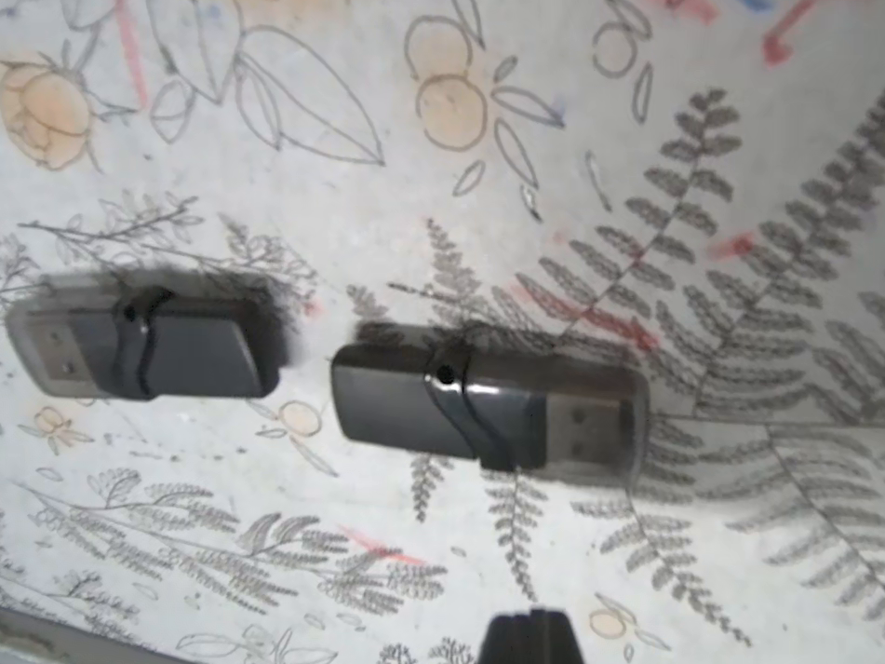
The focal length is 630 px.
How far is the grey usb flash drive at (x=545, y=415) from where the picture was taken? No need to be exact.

10 cm

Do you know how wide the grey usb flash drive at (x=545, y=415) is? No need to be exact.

2 cm

